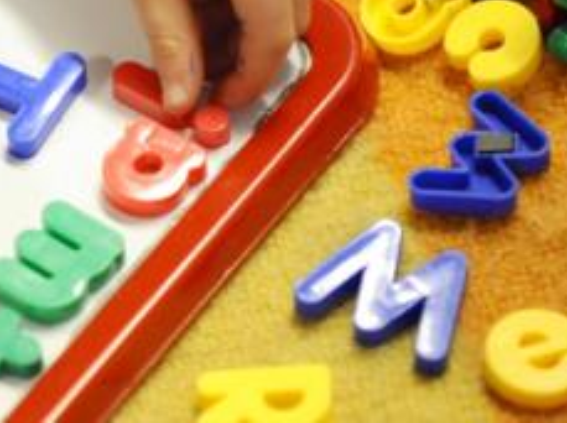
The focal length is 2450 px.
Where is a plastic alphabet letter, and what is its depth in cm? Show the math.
Pixel: (389, 293)
Endpoints: (313, 270), (456, 317)
Size in pixels = √((456 - 313)² + (317 - 270)²) = 151 px
True size ≈ 3.6 cm
Distance = focal length × true size / size in pixels = 2450 × 3.6 / 151 = 58.4 cm
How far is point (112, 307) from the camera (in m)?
0.587
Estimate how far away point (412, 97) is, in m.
0.632
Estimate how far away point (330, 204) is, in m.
0.613
